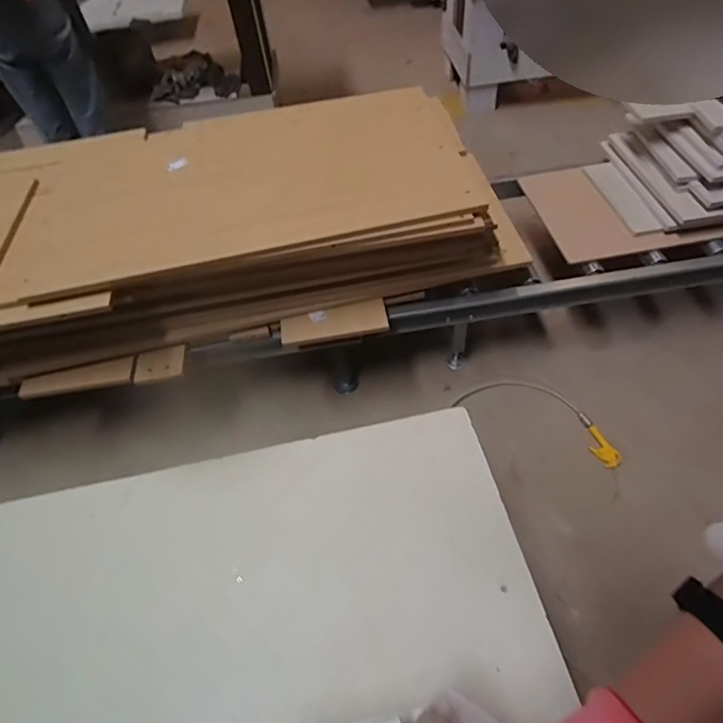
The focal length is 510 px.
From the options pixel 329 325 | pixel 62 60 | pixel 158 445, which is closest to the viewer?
pixel 329 325

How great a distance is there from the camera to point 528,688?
1.695 ft

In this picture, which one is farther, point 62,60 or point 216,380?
point 62,60

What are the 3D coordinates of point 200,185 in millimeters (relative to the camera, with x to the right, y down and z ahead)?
(-477, -521, 1513)

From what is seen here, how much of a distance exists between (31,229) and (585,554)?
1.704 meters

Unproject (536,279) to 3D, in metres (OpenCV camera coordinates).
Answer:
(0.517, -0.242, 1.515)

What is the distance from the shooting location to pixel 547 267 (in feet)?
6.617

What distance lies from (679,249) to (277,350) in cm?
126.6

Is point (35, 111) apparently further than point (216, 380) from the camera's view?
Yes

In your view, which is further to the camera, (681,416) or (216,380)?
(216,380)

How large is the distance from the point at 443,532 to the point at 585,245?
4.221ft

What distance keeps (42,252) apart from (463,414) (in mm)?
1150

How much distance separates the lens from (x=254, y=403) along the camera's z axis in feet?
5.038

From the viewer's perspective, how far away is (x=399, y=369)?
1.753m

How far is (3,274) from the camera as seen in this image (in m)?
1.205

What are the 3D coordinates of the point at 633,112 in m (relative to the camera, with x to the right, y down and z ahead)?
(0.907, -0.830, 1.708)

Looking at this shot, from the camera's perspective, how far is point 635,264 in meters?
1.560

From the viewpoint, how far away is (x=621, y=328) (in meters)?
1.849

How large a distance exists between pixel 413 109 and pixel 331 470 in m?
1.262

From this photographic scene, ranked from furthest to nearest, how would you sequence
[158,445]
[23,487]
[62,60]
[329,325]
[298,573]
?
1. [62,60]
2. [158,445]
3. [23,487]
4. [329,325]
5. [298,573]

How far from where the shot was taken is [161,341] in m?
1.404

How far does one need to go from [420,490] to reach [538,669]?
22.8 cm

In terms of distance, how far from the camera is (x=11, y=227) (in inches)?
52.37
